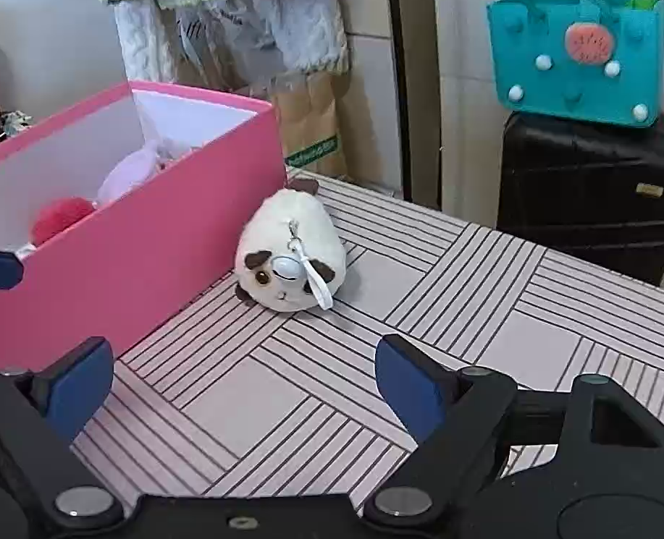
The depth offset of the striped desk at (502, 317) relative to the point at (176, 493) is 3 inches.
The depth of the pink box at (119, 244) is 12 inches.
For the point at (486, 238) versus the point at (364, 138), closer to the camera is the point at (486, 238).
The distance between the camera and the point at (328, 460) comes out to 11 inches.
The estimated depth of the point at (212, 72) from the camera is 60 inches.
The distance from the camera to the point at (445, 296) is 14 inches.
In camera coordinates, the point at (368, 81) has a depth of 52 inches.
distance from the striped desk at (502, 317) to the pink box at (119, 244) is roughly 10 inches
